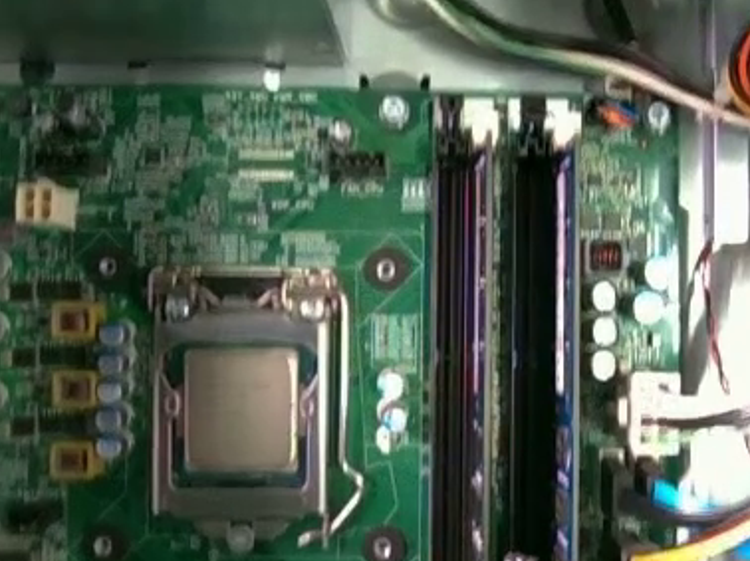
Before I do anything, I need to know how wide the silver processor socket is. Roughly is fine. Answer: Something like 3 centimetres.
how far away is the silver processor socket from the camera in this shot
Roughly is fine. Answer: I'd say 21 centimetres.
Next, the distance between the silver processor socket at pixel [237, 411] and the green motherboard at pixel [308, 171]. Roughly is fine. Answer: It comes to 7 centimetres.
